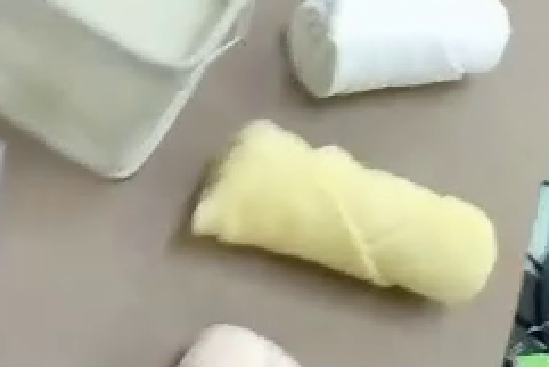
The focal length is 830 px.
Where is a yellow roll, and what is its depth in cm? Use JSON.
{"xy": [285, 197], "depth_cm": 54.2}
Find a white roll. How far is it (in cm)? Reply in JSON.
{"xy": [406, 33], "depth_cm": 66.5}
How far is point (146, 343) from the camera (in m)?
0.530
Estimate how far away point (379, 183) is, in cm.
57.3
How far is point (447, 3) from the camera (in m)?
0.699
